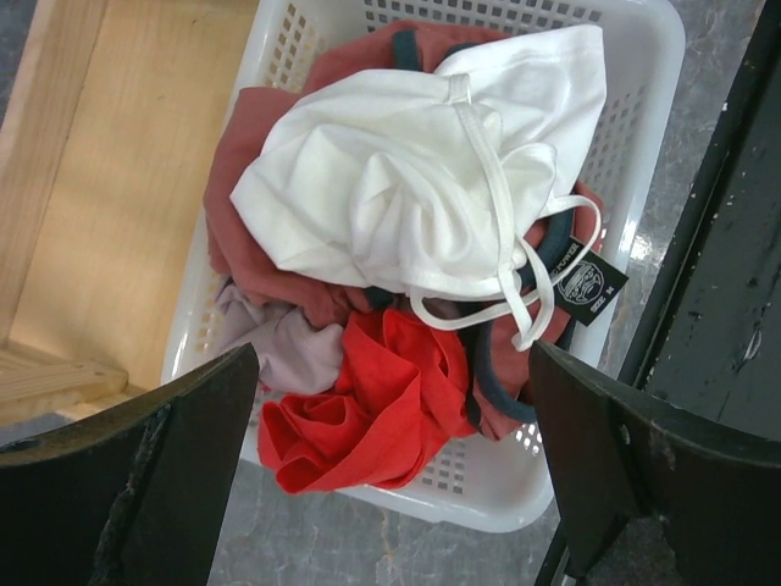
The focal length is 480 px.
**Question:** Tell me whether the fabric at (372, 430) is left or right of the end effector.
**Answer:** left

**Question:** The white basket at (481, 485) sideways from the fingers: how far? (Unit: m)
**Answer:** 0.057 to the right

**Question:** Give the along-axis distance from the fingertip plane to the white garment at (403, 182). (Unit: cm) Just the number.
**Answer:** 10.1

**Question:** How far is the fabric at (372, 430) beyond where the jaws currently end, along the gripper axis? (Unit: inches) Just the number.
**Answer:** 1.3

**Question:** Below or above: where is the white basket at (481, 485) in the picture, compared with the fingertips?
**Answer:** below

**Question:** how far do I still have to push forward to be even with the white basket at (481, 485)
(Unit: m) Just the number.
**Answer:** 0.022

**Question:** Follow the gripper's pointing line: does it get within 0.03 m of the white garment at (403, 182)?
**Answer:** yep

